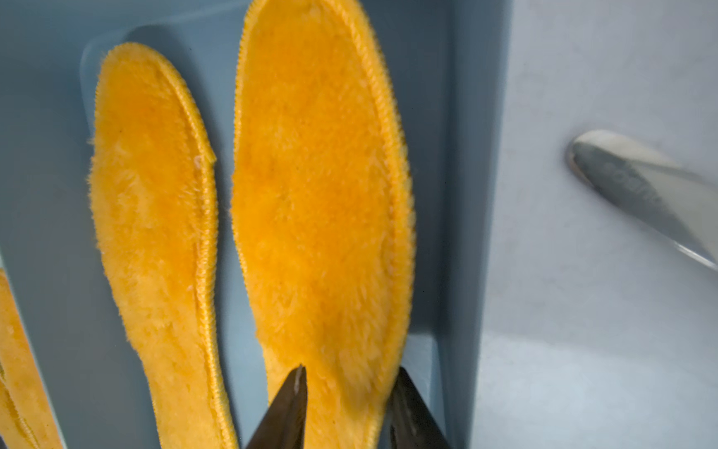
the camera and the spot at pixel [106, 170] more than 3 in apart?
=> Yes
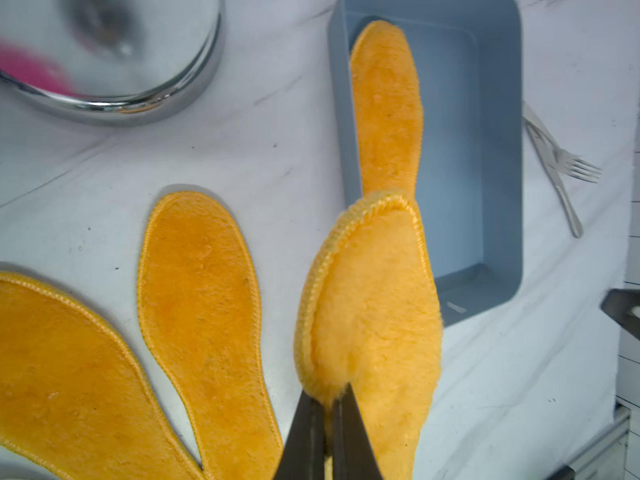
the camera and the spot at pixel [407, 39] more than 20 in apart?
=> No
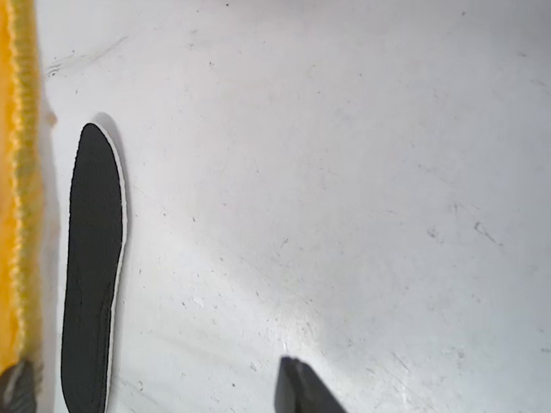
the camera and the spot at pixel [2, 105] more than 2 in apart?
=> Yes
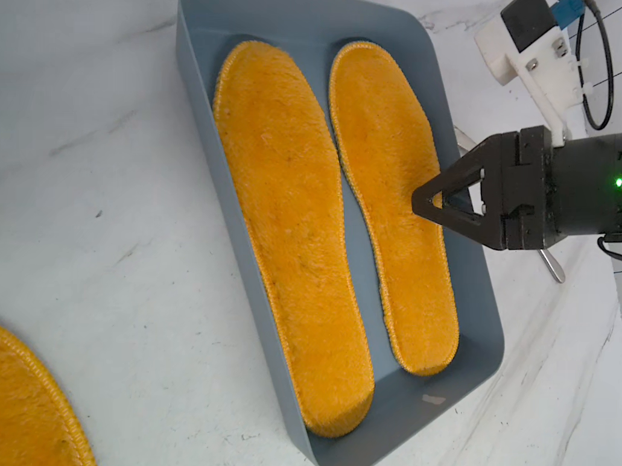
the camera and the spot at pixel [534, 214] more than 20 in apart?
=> No
